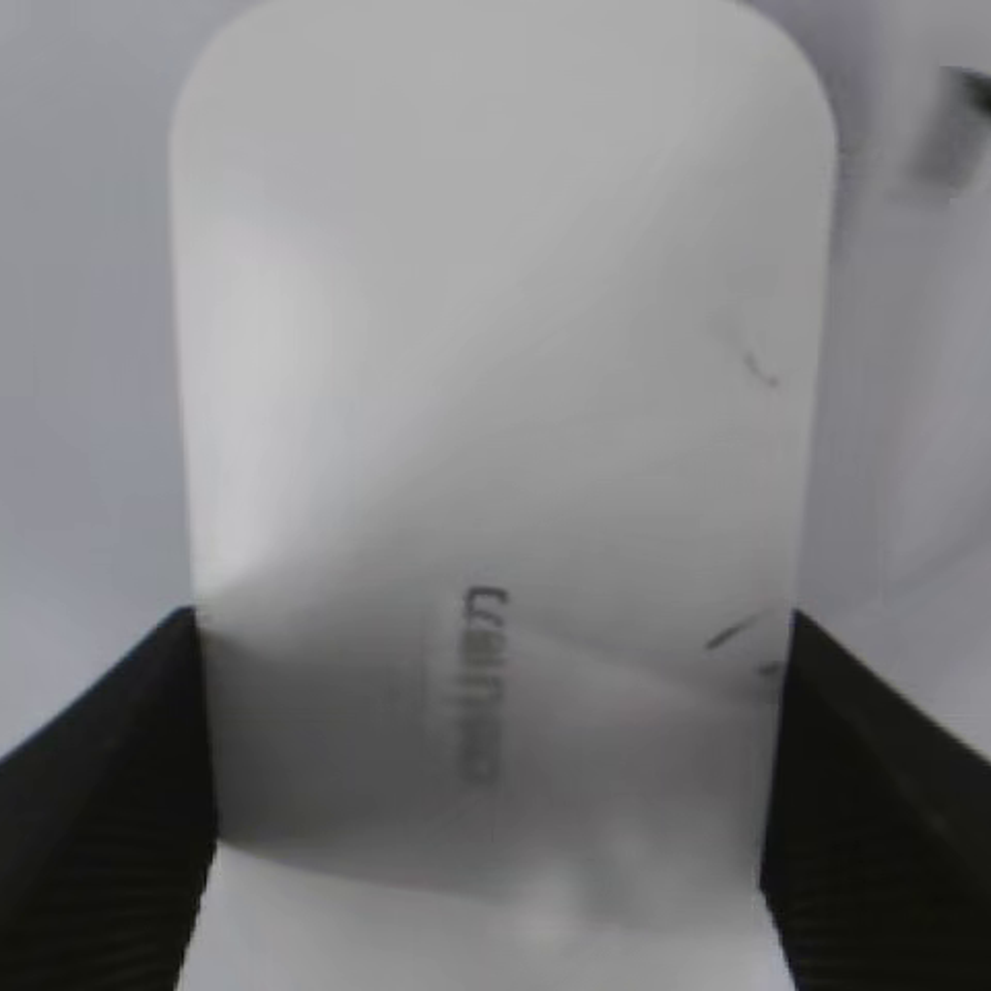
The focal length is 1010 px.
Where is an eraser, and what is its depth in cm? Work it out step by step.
Position in the image: (488, 411)
Opposite edges: (190, 495), (804, 495)
Size in pixels = 804 − 190 = 614 px
Real size ≈ 5.9 cm
Distance from the camera = focal length × real size / size in pixels = 1010 × 5.9 / 614 = 9.7 cm
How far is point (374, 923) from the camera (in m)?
0.116
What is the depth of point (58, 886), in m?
0.072
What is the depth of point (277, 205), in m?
0.091
